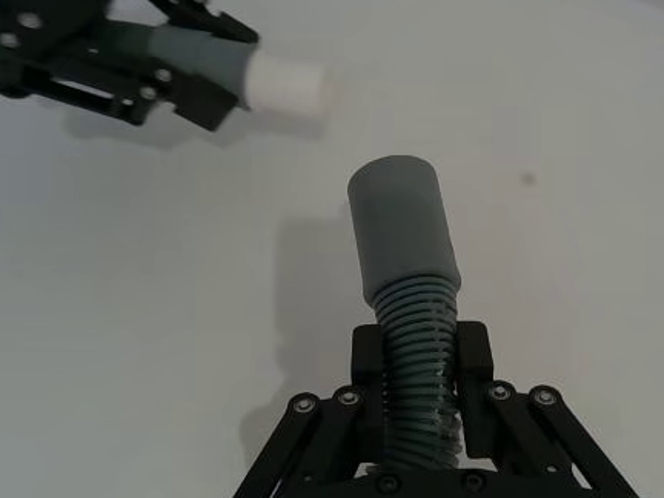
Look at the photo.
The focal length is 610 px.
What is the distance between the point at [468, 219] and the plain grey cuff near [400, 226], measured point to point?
A string stretched from the point at [468, 219] to the plain grey cuff near [400, 226] would measure 7.4 cm.
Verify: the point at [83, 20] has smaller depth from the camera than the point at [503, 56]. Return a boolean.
true
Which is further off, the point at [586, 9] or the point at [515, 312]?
From the camera's viewpoint, the farther of the point at [586, 9] and the point at [515, 312] is the point at [586, 9].
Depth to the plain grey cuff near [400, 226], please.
The depth at the plain grey cuff near [400, 226] is 17.3 cm.
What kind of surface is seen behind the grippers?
A plain, pale grey-white surface
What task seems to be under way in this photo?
Two grippers seem to be handling a ribbed hose with a plain cuff on its end.
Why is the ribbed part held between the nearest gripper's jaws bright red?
It isn't; it's grey-green.
